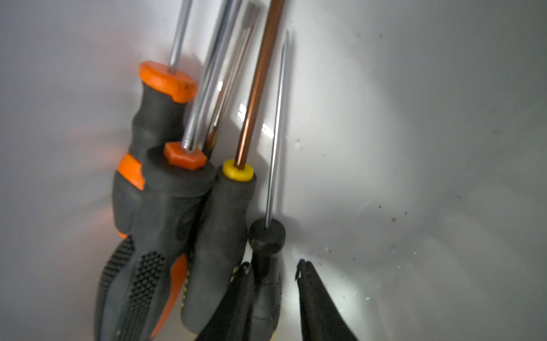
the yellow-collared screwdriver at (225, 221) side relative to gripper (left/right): Left
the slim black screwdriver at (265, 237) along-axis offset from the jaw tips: 0.6 centimetres
